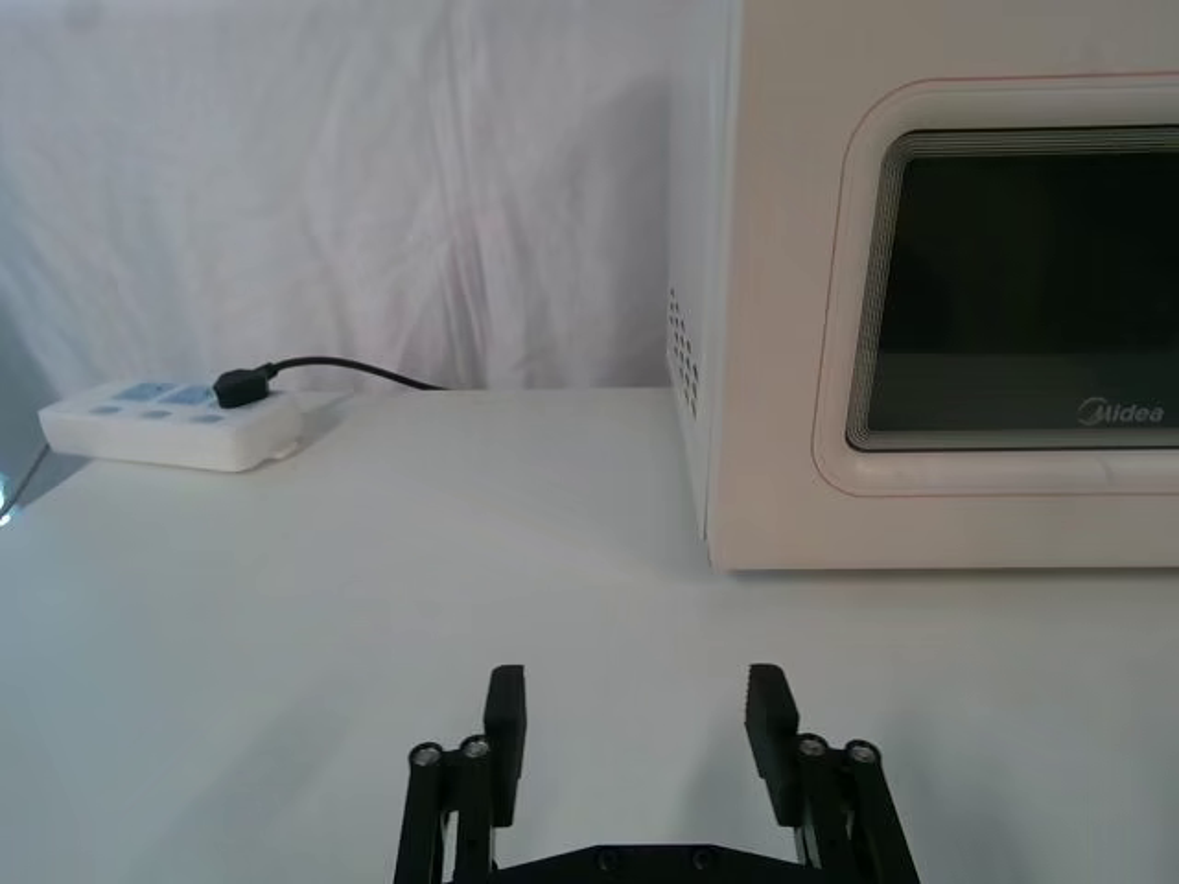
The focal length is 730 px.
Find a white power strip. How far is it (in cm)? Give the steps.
Location: (175, 424)
Endpoints: (39, 413), (300, 436)
Size in pixels = √((300 - 39)² + (436 - 413)²) = 262 px
Actual size ≈ 18.1 cm
Distance from the camera = focal length × actual size / size in pixels = 730 × 18.1 / 262 = 50.4 cm
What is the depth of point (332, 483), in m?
0.453
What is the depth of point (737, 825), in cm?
22.8
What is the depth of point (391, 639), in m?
0.317
